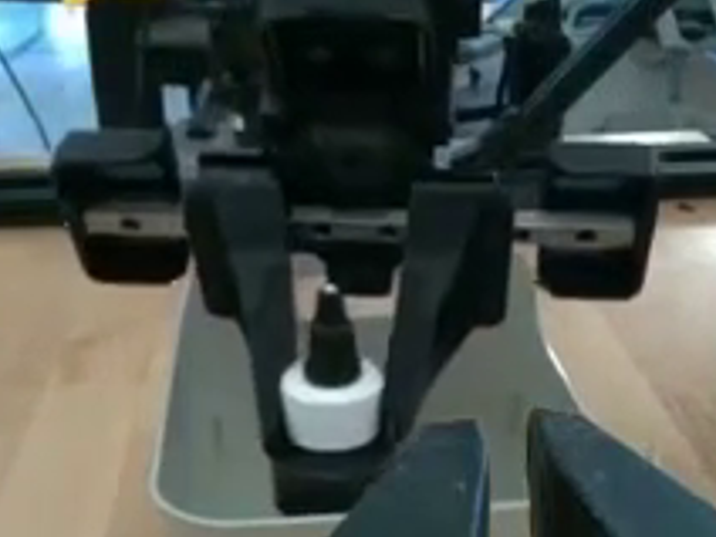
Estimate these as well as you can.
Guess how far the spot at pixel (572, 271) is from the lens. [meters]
Approx. 0.337 meters.
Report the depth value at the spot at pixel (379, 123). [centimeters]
Approx. 32.7 centimeters.
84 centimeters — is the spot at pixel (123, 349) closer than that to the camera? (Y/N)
Y.
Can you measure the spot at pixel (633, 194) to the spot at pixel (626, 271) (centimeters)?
Approx. 2.8 centimeters.
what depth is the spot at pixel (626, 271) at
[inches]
Approx. 12.8 inches.
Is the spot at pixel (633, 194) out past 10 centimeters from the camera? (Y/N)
Y.
